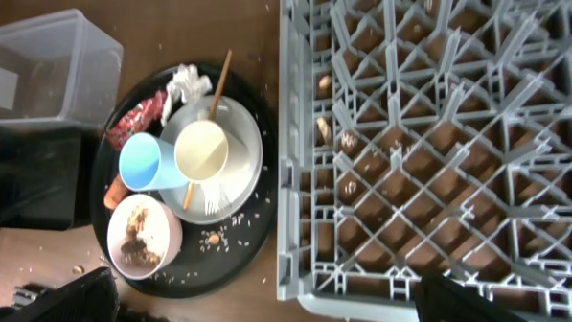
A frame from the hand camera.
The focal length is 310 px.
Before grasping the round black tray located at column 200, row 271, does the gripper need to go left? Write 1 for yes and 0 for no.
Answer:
1
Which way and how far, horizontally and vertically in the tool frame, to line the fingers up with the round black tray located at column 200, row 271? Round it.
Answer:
left by 0.09m and down by 0.25m
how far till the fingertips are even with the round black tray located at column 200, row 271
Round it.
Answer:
0.28m
